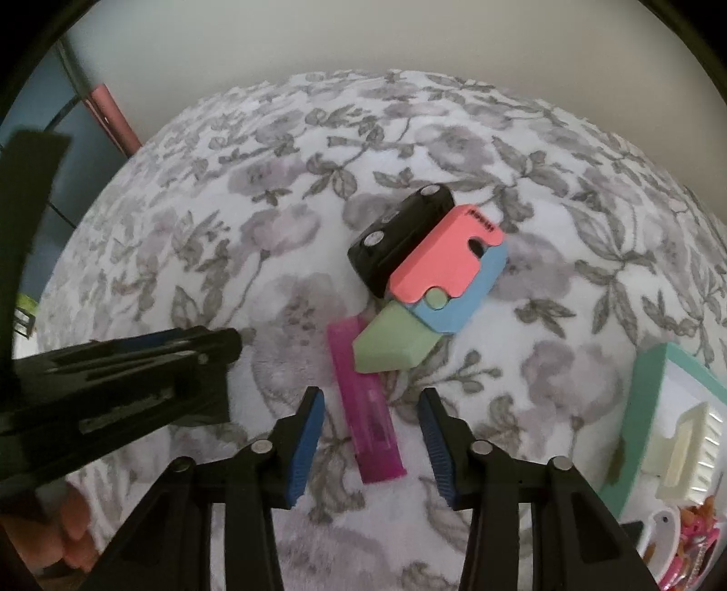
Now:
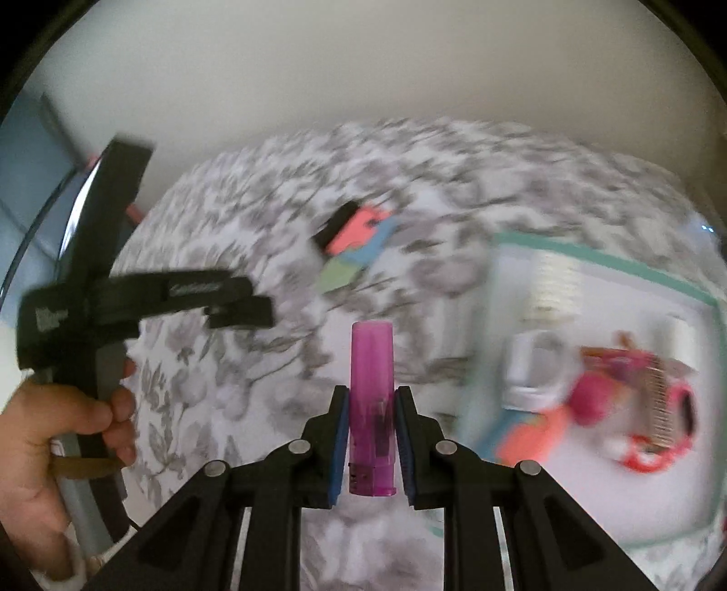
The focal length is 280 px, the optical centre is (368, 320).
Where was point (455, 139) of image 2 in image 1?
[567, 134]
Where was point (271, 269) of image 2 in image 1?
[266, 282]
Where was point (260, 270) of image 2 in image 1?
[246, 279]
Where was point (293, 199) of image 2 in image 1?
[320, 158]
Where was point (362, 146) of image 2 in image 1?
[434, 103]
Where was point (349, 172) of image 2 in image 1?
[415, 135]
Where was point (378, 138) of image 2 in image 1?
[458, 99]
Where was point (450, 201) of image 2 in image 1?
[580, 238]
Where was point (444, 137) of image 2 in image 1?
[552, 125]
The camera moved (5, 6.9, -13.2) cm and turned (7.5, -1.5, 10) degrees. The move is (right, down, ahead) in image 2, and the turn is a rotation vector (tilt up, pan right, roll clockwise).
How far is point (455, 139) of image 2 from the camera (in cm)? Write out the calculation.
Match in image 1: (567, 134)
Lens distortion: too large to triangulate
Depth ≈ 34.7 cm
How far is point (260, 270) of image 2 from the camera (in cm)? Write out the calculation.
Match in image 1: (246, 279)
Lens distortion: too large to triangulate
Depth ≈ 31.0 cm
